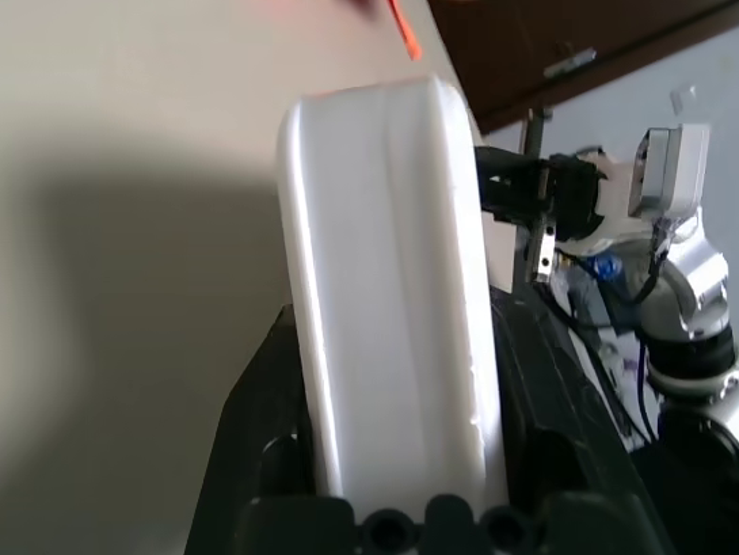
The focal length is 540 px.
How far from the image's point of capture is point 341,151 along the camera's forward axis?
3.30 inches

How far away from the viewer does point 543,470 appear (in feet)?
0.262

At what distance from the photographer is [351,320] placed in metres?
0.082

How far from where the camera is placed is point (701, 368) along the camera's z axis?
0.447m

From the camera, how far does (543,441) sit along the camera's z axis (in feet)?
0.258

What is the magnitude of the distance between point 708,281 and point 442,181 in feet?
1.343

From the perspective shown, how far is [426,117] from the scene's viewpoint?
84 mm

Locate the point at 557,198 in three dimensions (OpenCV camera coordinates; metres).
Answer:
(0.126, -0.052, 0.358)

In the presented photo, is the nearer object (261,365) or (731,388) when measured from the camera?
(261,365)

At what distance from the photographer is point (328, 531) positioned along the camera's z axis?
6.1 centimetres

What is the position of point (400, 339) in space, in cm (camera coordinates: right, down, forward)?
(0.5, 1.0, 8.2)

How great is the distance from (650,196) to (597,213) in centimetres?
4.9

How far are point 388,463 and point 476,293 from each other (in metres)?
0.029

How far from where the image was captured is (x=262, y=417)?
0.082 m

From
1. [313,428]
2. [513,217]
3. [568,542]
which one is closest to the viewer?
[568,542]

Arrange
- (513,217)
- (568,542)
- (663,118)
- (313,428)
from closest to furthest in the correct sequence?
1. (568,542)
2. (313,428)
3. (513,217)
4. (663,118)

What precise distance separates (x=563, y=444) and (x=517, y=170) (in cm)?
30.3

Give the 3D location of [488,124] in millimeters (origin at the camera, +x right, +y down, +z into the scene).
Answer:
(522, -671, 2351)

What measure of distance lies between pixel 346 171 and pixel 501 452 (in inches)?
1.97

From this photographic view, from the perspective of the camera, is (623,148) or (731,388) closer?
(731,388)

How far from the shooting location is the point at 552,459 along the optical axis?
0.078 m

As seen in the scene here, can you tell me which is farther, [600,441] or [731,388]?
[731,388]
